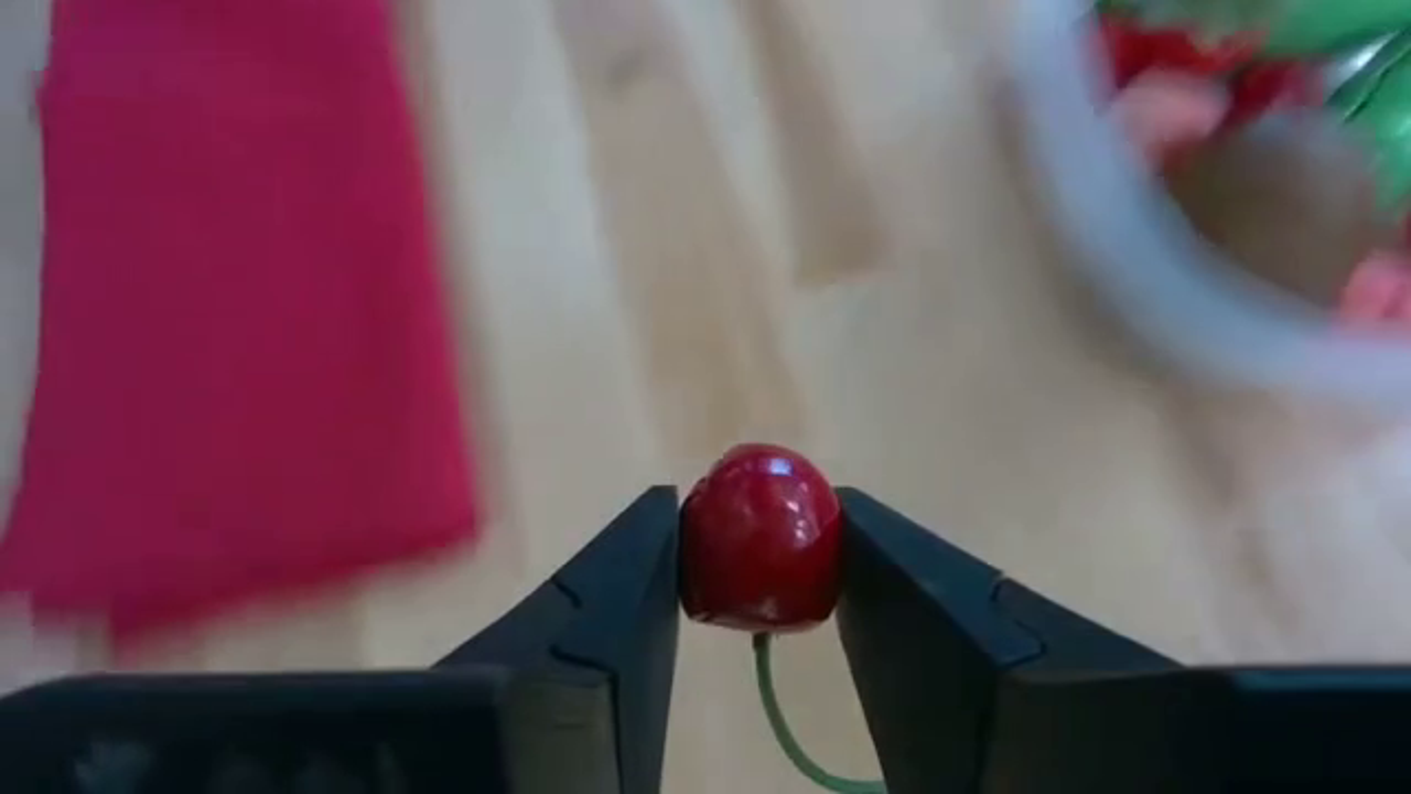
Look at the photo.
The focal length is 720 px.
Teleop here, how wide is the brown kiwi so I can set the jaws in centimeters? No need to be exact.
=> around 4 centimetres
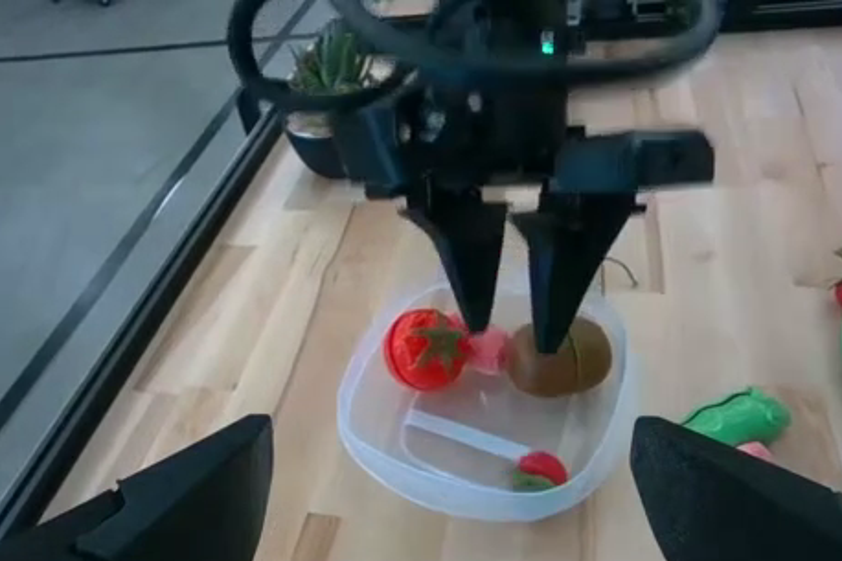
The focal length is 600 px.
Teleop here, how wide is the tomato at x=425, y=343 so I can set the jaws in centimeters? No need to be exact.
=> around 5 centimetres
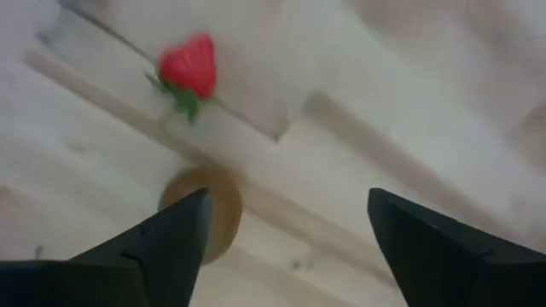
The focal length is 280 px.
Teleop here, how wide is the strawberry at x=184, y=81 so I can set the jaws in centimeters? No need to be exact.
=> around 3 centimetres
